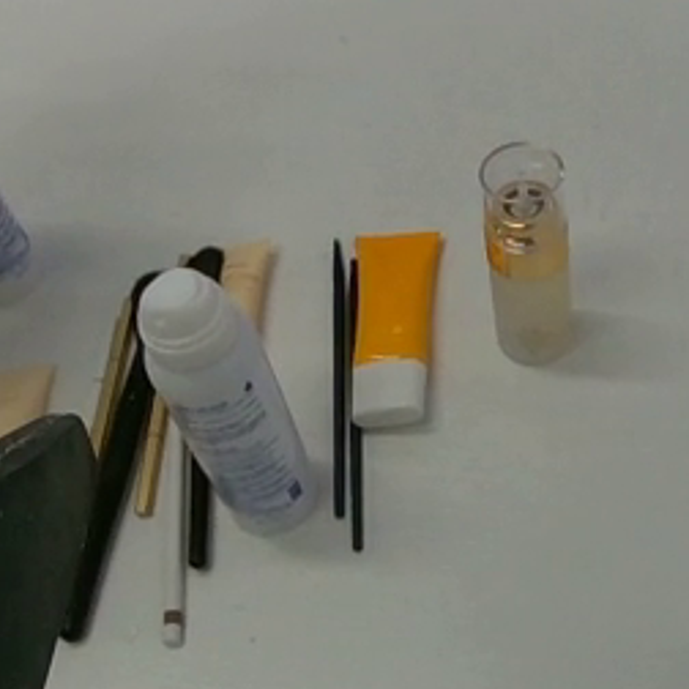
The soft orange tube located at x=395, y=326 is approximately 3.6 centimeters in width.
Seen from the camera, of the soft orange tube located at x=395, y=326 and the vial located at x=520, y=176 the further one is the soft orange tube.
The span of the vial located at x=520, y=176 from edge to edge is 3.4 centimeters.
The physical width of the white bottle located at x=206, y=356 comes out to 4.0 centimeters.
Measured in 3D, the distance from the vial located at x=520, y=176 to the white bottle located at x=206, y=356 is 14.9 centimeters.
